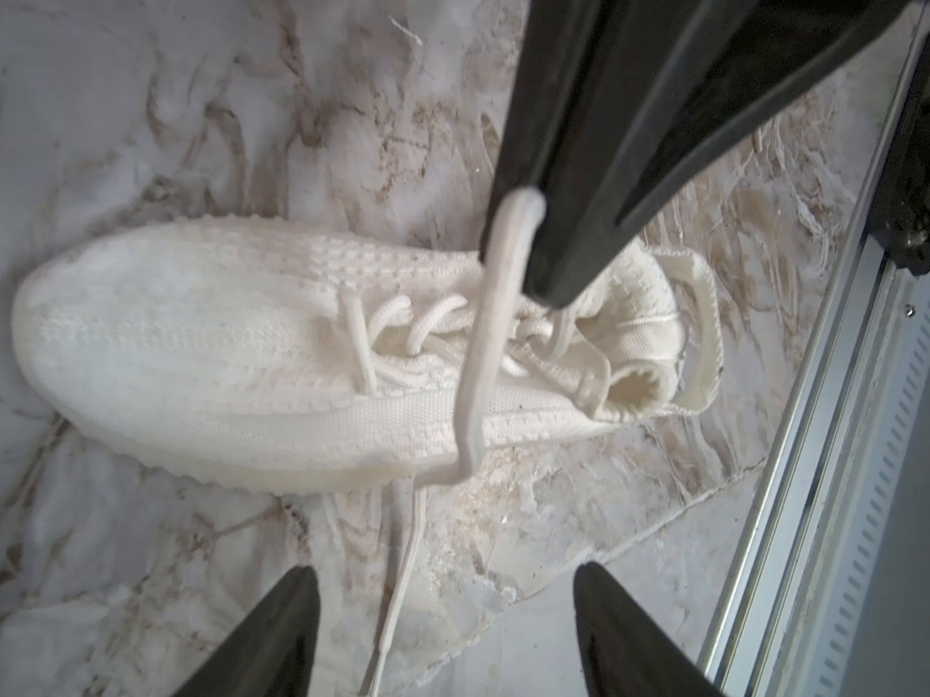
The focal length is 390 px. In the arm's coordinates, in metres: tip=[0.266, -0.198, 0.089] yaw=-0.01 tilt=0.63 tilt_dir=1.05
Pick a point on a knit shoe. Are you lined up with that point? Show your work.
Knit shoe: pixel (253, 349)
Spot straight below the gripper: (386, 503)
Gap right in the image: about -0.049 m
Gap up in the image: about 0.056 m
Image right, in the arm's axes = (cos(yaw), sin(yaw)) = (cos(-0.01), sin(-0.01)) = (1.000, -0.010)
Image up, in the arm's axes = (-sin(yaw), cos(yaw)) = (0.010, 1.000)
Move = gap right * image right + gap up * image up = -0.049 * (1.000, -0.010) + 0.056 * (0.010, 1.000) = (-0.048, 0.056) m
New position = tip + move = (0.266, -0.198) + (-0.048, 0.056) = (0.218, -0.142) m
Length of the move = sqrt((-0.048)^2 + 0.056^2) = 0.074 m
Lined up (within 0.02 m)? 0.074 >= 0.02, so no
